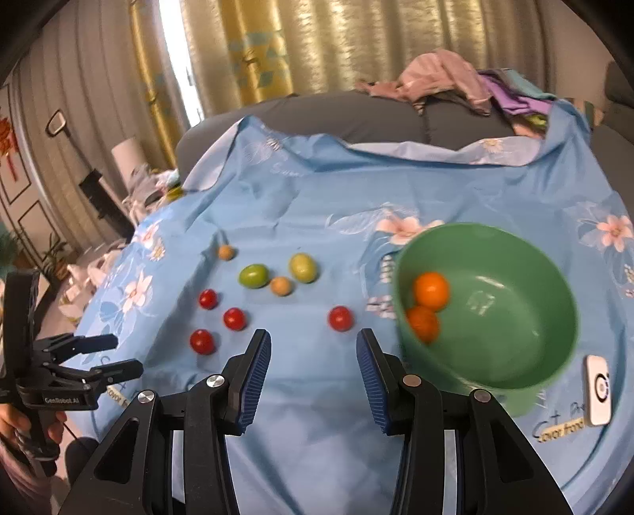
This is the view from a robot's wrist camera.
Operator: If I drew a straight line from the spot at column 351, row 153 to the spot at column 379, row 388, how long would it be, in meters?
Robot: about 0.59 meters
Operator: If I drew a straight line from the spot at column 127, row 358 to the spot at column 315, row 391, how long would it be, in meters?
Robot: about 0.28 meters
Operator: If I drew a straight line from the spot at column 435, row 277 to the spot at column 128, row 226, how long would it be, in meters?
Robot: about 1.58 meters
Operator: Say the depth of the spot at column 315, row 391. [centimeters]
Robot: about 20 centimeters
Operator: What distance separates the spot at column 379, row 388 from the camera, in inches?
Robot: about 3 inches
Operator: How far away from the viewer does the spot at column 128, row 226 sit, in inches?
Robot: about 45 inches
